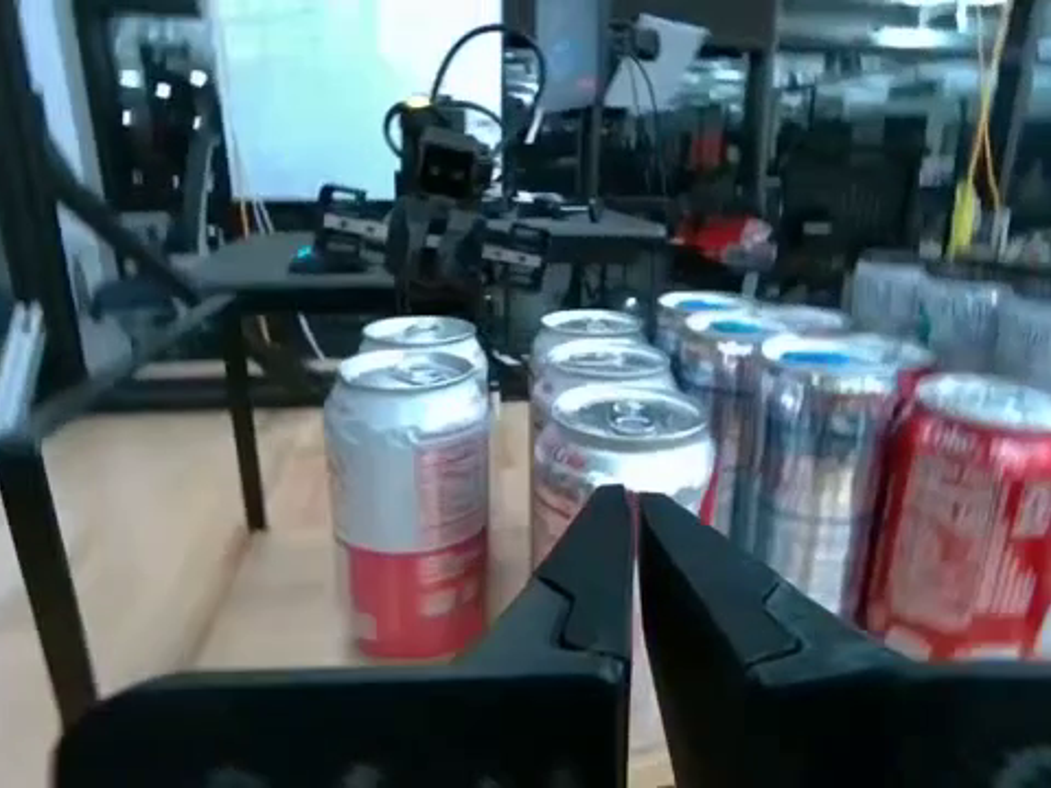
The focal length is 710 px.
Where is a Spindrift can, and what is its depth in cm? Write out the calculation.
Location: (828, 384)
Edges: (747, 464), (877, 482)
Size in pixels = sqrt((877 - 747)^2 + (482 - 464)^2) = 131 px
Physical size: about 4.9 cm
Distance from the camera = focal length * physical size / size in pixels = 710 * 4.9 / 131 = 26.6 cm
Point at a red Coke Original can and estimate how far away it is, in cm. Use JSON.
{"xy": [971, 598], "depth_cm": 25.5}
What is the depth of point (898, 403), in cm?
28.1
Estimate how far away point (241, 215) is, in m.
3.048
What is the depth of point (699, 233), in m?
2.980
